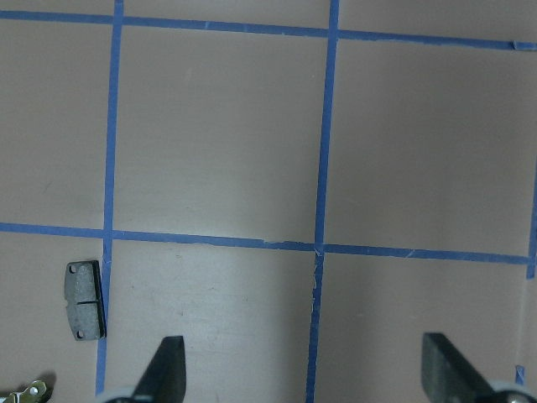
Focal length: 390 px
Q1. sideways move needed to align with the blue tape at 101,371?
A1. left by 20.9 cm

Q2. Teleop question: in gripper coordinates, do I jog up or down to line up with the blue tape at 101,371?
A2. down

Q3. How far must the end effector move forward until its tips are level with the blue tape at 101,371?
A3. 26.8 cm

